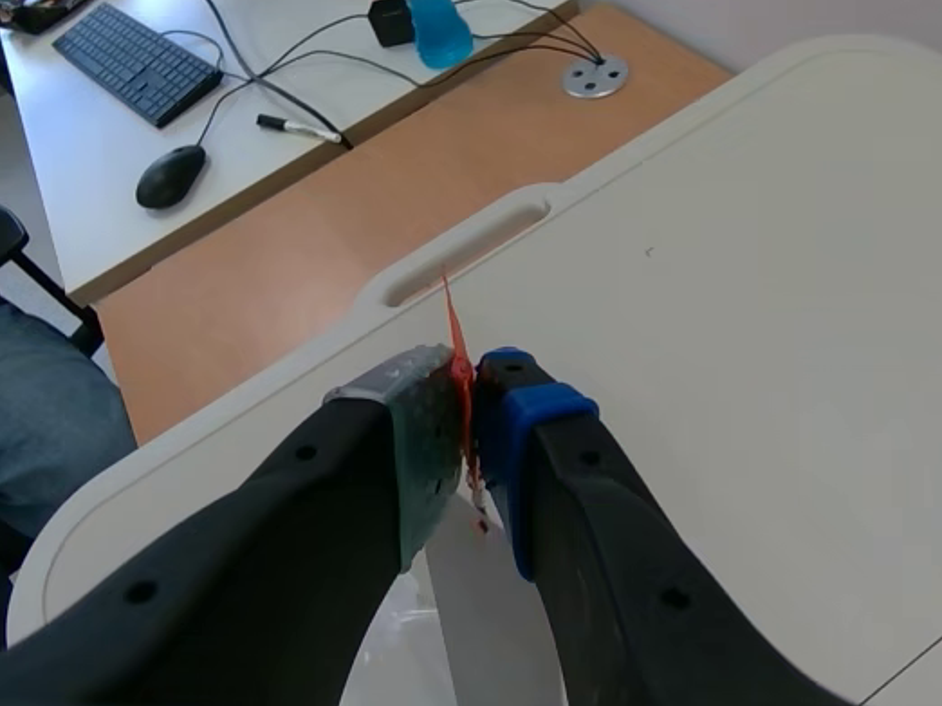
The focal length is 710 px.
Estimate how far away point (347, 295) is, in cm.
69.2
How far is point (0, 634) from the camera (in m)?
0.961
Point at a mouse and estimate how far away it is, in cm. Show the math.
Pixel: (168, 181)
Opposite edges: (142, 205), (201, 146)
Apparent span = sqrt((201 - 142)^2 + (205 - 146)^2) = 83 px
Physical span: about 10.1 cm
Distance from the camera = focal length * physical span / apparent span = 710 * 10.1 / 83 = 86.4 cm
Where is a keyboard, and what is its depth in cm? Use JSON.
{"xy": [139, 65], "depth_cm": 100.3}
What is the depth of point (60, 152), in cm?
94.9
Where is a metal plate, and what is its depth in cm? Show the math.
Pixel: (585, 82)
Opposite edges: (563, 84), (629, 70)
Apparent span = sqrt((629 - 563)^2 + (84 - 70)^2) = 67 px
Physical span: about 7.4 cm
Distance from the camera = focal length * physical span / apparent span = 710 * 7.4 / 67 = 78.4 cm
